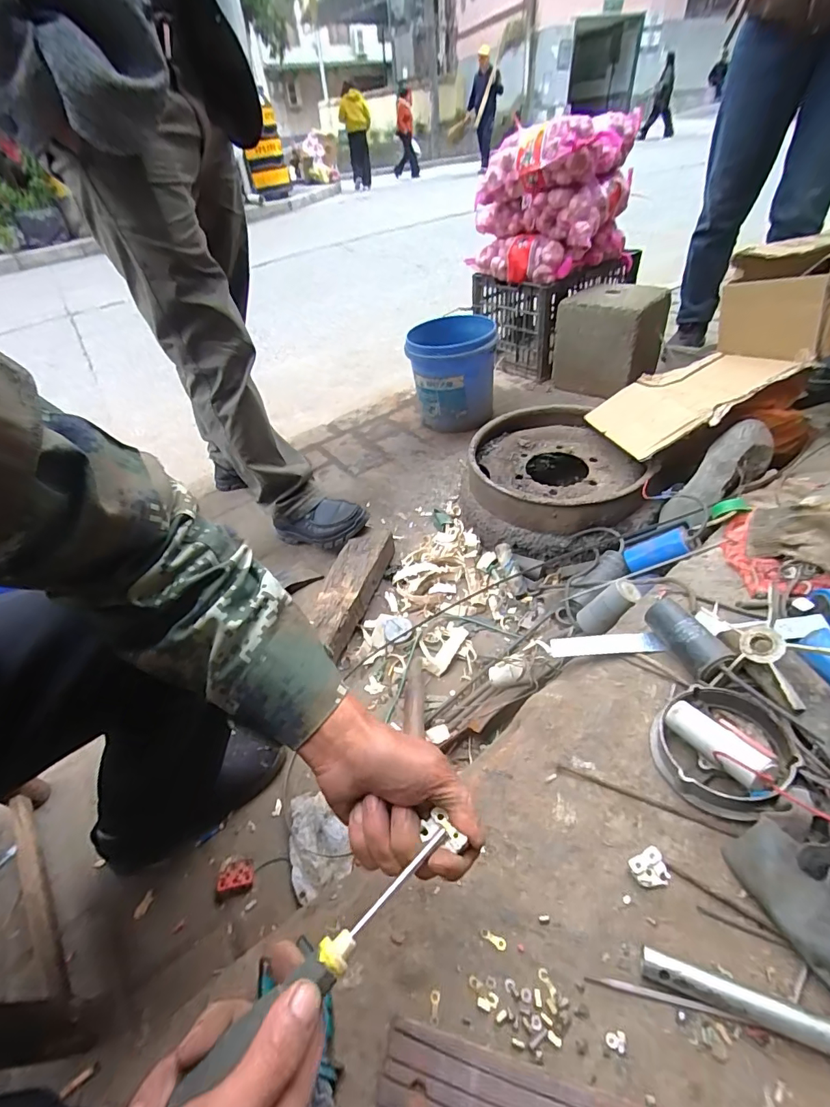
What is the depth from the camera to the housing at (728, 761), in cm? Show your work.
Opposite edges: (651, 756), (798, 756)
Actual size across the view ~ 15.6 cm
Size in the image = 798 - 651 = 147 px
Focal length ~ 460 px
Depth = focal length * actual size / size in the image = 460 * 15.6 / 147 = 48.8 cm
